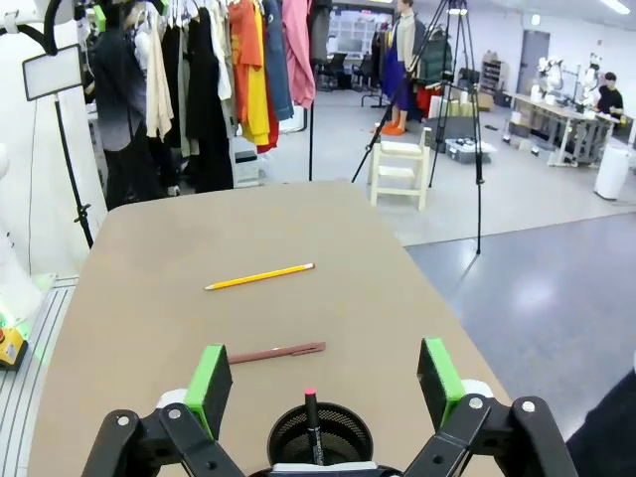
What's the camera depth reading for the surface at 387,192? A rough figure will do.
Roughly 112 in

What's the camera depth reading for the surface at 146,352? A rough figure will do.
Roughly 17 in

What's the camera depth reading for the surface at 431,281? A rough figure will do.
Roughly 81 in

